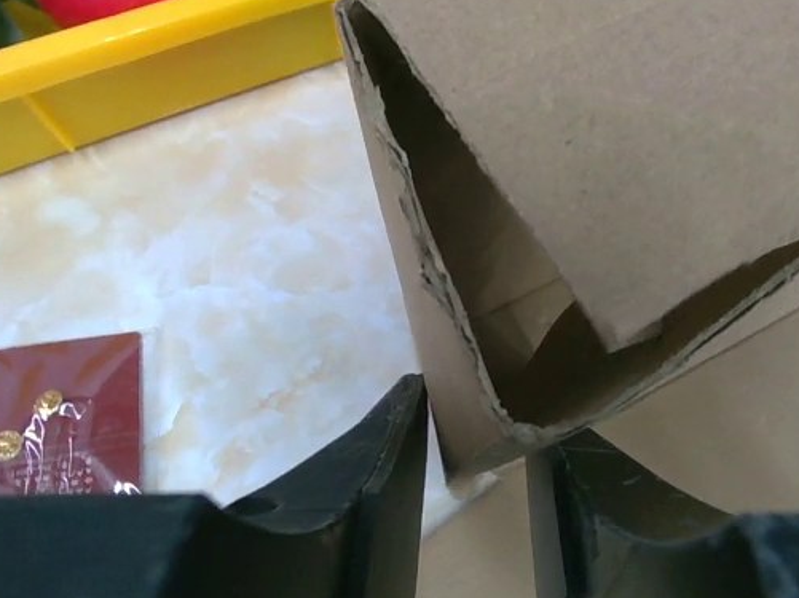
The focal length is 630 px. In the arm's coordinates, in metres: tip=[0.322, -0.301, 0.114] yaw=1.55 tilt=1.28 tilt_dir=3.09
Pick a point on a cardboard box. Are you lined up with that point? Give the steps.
Cardboard box: pixel (670, 150)
Spot straight below the gripper: (474, 390)
Offset right in the picture: about 0.015 m
Offset up in the picture: about 0.004 m
Picture right, in the arm's axes = (cos(yaw), sin(yaw)) = (cos(1.55), sin(1.55)) = (0.021, 1.000)
Picture up, in the arm's axes = (-sin(yaw), cos(yaw)) = (-1.000, 0.021)
Move = offset right * picture right + offset up * picture up = 0.015 * (0.021, 1.000) + 0.004 * (-1.000, 0.021) = (-0.004, 0.015) m
New position = tip + move = (0.322, -0.301) + (-0.004, 0.015) = (0.318, -0.286) m
Distance to move = sqrt((-0.004)^2 + 0.015^2) = 0.016 m
Lined up (within 0.02 m)? 0.016 < 0.02, so yes
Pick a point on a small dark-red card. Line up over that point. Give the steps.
Small dark-red card: pixel (56, 429)
Spot straight below the gripper: (474, 390)
Offset right in the picture: about -0.147 m
Offset up in the picture: about 0.008 m (measured in the arm's xy plane; from this camera angle, the point appears below the landing spot)
Picture right, in the arm's axes = (cos(yaw), sin(yaw)) = (cos(1.55), sin(1.55)) = (0.021, 1.000)
Picture up, in the arm's axes = (-sin(yaw), cos(yaw)) = (-1.000, 0.021)
Move = offset right * picture right + offset up * picture up = -0.147 * (0.021, 1.000) + 0.008 * (-1.000, 0.021) = (-0.011, -0.147) m
New position = tip + move = (0.322, -0.301) + (-0.011, -0.147) = (0.311, -0.448) m
Distance to move = sqrt((-0.011)^2 + (-0.147)^2) = 0.147 m
Lined up before the move (within 0.02 m)? 0.147 >= 0.02, so no
